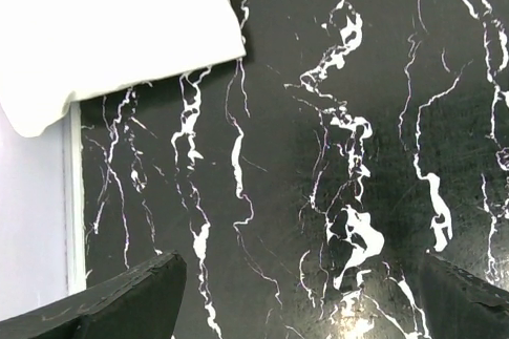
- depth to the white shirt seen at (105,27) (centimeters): 31.6
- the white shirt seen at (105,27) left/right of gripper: left
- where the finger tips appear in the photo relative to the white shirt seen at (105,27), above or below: below
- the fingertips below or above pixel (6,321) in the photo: above
